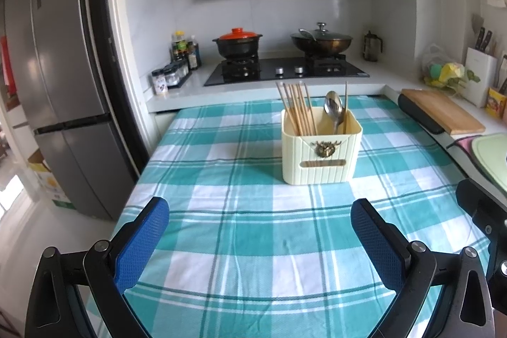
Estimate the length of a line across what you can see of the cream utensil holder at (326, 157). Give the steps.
Physical span ≈ 15.9 cm
Edge pixels: (281, 146), (360, 144)
Span in the image = √((360 - 281)² + (146 - 144)²) = 79 px
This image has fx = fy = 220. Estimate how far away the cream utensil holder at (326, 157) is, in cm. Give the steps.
Distance = focal length · physical span / span in the image = 220 · 15.9 / 79 = 44.3 cm
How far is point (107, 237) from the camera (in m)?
1.110
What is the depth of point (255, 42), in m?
1.002
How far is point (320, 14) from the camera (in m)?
1.176
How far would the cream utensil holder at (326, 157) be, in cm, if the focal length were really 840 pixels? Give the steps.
Distance = focal length · physical span / span in the image = 840 · 15.9 / 79 = 169.1 cm
